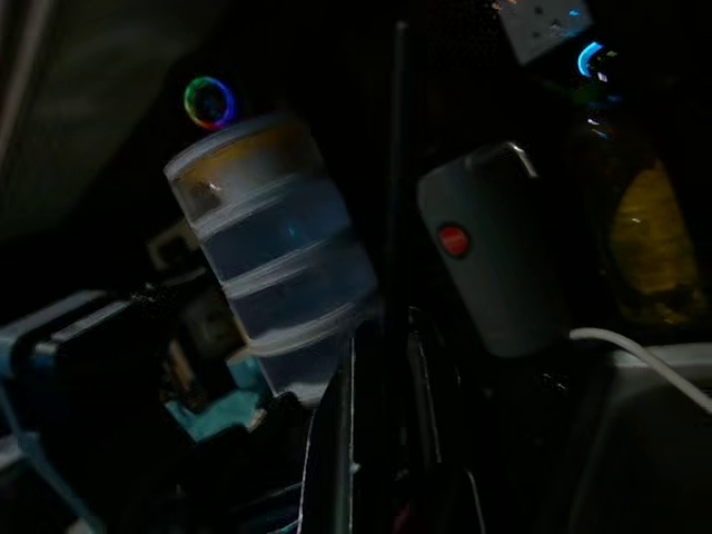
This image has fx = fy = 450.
> Say which is more distant from the camera: the spot at (685, 377) or the spot at (352, 367).
spot at (685, 377)
> Distance of the spot at (303, 358) from the lens? I need it in meters.
0.646
> Of the spot at (187, 201) and the spot at (650, 395), which one is farther from the camera?
spot at (187, 201)
